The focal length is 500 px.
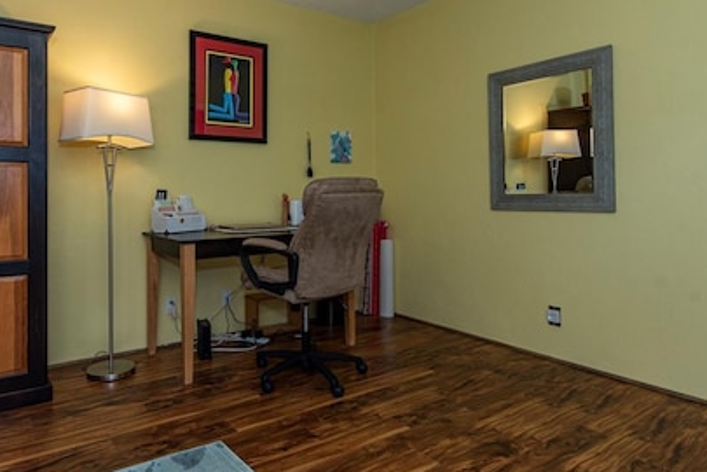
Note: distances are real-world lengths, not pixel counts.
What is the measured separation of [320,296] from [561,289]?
1.52 metres

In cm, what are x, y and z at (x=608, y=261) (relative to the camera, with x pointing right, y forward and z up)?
(140, 299, -13)

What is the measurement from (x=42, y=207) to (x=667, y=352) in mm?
3257

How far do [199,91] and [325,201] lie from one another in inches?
60.1

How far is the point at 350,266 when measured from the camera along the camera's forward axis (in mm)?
2785

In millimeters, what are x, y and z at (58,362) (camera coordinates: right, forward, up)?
(-1782, 2871, -758)

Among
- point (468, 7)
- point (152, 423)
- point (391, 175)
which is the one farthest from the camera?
point (391, 175)

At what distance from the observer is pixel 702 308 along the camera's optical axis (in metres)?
2.67

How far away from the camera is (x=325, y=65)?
4.04 meters

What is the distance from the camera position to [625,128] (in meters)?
2.86

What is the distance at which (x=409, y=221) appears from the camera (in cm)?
411

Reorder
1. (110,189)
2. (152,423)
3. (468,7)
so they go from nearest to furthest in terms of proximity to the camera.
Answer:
(152,423), (110,189), (468,7)

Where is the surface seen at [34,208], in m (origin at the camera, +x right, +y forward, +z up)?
(-1.58, 2.29, 0.13)

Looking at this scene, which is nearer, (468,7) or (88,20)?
(88,20)

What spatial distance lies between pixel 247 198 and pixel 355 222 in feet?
4.31

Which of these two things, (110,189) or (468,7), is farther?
(468,7)

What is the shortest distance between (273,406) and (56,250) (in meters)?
1.61

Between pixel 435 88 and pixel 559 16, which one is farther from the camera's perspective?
pixel 435 88

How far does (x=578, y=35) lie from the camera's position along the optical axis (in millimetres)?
3008

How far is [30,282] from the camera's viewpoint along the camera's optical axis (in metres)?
2.30

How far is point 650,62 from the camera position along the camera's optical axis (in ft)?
9.00

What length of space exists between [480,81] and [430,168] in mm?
748

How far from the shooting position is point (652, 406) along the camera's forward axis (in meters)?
2.65
